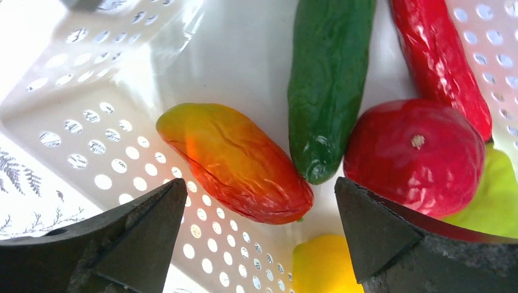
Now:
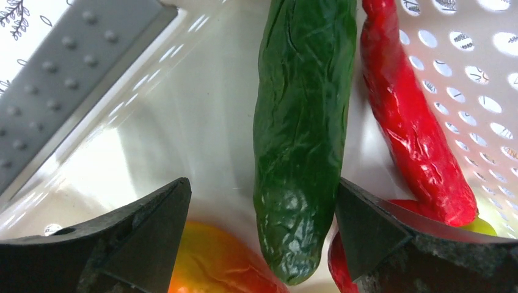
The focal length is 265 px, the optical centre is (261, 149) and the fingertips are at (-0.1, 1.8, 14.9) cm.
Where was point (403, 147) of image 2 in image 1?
[421, 53]
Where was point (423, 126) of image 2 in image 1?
[443, 31]
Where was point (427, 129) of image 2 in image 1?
[447, 34]
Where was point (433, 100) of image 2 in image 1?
[453, 7]
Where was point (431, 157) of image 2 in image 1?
[449, 66]
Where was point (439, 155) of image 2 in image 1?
[457, 65]
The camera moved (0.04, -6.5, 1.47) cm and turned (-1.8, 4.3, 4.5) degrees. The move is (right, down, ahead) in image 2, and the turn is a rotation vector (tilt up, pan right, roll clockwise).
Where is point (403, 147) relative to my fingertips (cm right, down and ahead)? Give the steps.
Match in image 1: (421, 53)
Lens distortion: small
With the camera's turn undone = (421, 53) rotated by (1.8, -4.3, -4.5) degrees = (389, 36)
Parallax in y = 36 - 147 = -111 px
Pixels from centre = 36 - 149 = -113 px
Depth = (focal length * move down - pixels from centre * move ahead) / parallax = (265 * (-6.5) - (-113) * 1.47) / (-111) = (-1722.5 - (-166.11)) / (-111) = -1556.39 / (-111) = 14.0 cm
Right of the camera = (x - centre x) * depth / focal length = (403 - 261) * 14.0 / 265 = 7.5 cm
Down from the camera = (y - centre y) * depth / focal length = (147 - 149) * 14.0 / 265 = -0.1 cm
From the fingertips = (right, down, depth) - fingertips = (7.5, -0.1, 14.0) - (-0.1, 1.8, 14.9) = (7.6, -1.9, -0.9) cm
Between the fingers? no
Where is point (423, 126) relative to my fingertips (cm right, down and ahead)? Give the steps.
Match in image 1: (443, 31)
Lens distortion: small
With the camera's turn undone = (443, 31) rotated by (1.8, -4.3, -4.5) degrees = (408, 14)
Parallax in y = 14 - 126 = -112 px
Pixels from centre = 14 - 149 = -135 px
Depth = (focal length * move down - pixels from centre * move ahead) / parallax = (265 * (-6.5) - (-135) * 1.47) / (-112) = (-1722.5 - (-198.45)) / (-112) = -1524.05 / (-112) = 13.6 cm
Right of the camera = (x - centre x) * depth / focal length = (423 - 261) * 13.6 / 265 = 8.3 cm
Down from the camera = (y - centre y) * depth / focal length = (126 - 149) * 13.6 / 265 = -1.2 cm
From the fingertips = (right, down, depth) - fingertips = (8.3, -1.2, 13.6) - (-0.1, 1.8, 14.9) = (8.4, -3.0, -1.3) cm
Between the fingers? no
